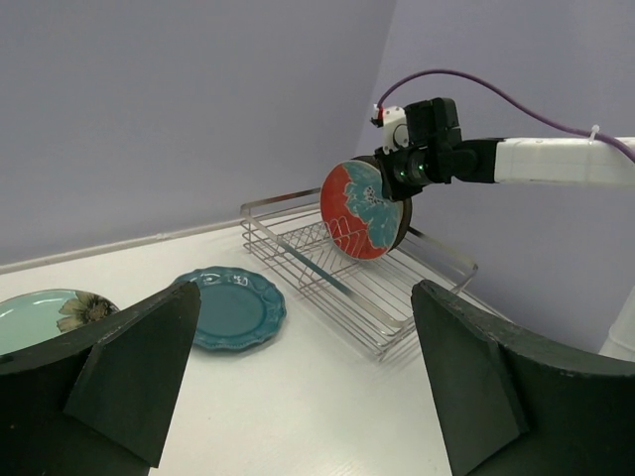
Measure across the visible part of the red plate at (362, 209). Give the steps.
Physical size: about 21.3 cm
Edges: (330, 173), (394, 246)
Apparent size = sqrt((394 - 330)^2 + (246 - 173)^2) = 97 px
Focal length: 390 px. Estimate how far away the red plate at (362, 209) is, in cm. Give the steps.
Depth = focal length * physical size / apparent size = 390 * 21.3 / 97 = 85.6 cm
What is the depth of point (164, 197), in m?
0.783
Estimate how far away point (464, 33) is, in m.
0.810
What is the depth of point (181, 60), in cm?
66.4
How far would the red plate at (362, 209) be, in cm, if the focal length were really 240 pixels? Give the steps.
Depth = focal length * physical size / apparent size = 240 * 21.3 / 97 = 52.7 cm
